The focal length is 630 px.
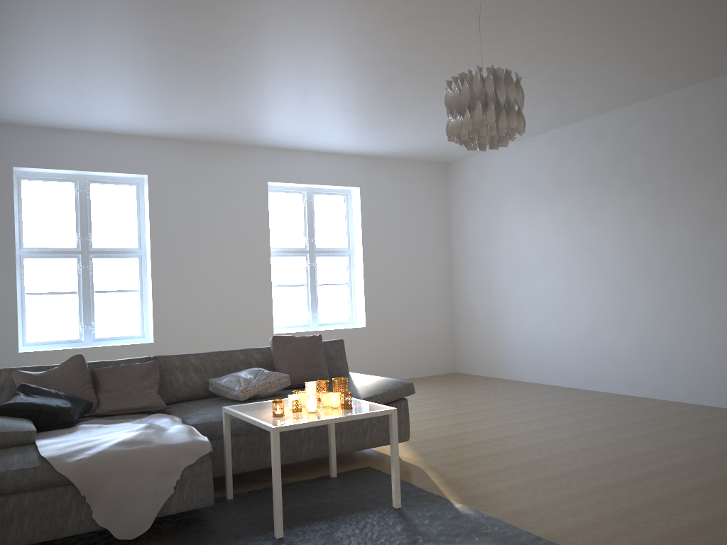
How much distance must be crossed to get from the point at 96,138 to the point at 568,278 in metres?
5.02

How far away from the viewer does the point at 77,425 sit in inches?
133

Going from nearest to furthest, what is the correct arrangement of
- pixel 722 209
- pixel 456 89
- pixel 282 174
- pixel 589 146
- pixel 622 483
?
pixel 456 89 → pixel 622 483 → pixel 722 209 → pixel 589 146 → pixel 282 174

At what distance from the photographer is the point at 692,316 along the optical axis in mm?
5540

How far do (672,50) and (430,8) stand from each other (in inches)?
81.3

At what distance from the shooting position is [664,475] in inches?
139

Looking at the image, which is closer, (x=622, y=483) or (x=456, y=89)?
(x=456, y=89)

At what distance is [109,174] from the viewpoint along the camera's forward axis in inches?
250

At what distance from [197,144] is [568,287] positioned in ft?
13.9

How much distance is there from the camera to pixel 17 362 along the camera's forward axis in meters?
5.76

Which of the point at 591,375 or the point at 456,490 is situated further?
the point at 591,375

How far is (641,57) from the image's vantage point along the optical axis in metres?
4.75

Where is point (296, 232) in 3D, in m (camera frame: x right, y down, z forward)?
(-0.80, -0.60, 7.52)

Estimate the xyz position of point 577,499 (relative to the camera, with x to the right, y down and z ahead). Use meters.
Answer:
(1.09, 1.10, 3.20)

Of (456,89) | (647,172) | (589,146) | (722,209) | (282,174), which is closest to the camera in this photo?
(456,89)

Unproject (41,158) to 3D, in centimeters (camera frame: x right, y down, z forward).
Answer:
(-303, -117, 593)

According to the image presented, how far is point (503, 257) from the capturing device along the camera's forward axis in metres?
7.55

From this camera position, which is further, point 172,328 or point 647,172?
point 172,328

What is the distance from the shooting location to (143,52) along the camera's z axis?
426 centimetres

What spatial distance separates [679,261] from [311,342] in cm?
342

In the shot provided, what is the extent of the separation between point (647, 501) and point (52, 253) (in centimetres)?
553

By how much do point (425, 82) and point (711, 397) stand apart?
11.9 feet

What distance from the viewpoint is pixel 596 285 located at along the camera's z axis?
252 inches
